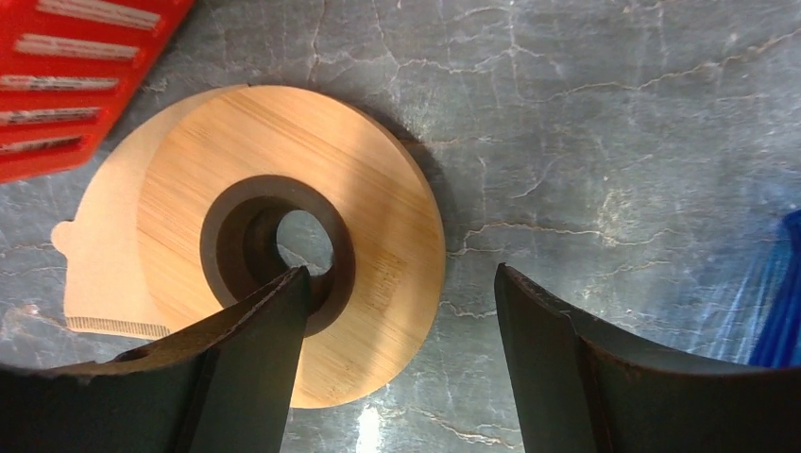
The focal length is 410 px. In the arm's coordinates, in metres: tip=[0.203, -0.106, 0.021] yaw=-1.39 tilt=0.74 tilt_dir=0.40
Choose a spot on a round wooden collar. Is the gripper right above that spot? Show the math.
Round wooden collar: at (274, 151)
Spot straight below the gripper: (402, 278)
Offset right in the picture ≈ -0.042 m
Offset up in the picture ≈ 0.045 m
Picture right, in the arm's axes = (cos(yaw), sin(yaw)) = (cos(-1.39), sin(-1.39)) = (0.180, -0.984)
Picture up, in the arm's axes = (-sin(yaw), cos(yaw)) = (0.984, 0.180)
Move = offset right × picture right + offset up × picture up = -0.042 × (0.180, -0.984) + 0.045 × (0.984, 0.180) = (0.037, 0.049) m
New position = tip + move = (0.203, -0.106) + (0.037, 0.049) = (0.240, -0.057) m
Length of the move = √(0.037² + 0.049²) = 0.061 m
Lined up (within 0.02 m)? 0.061 ≥ 0.02, so no
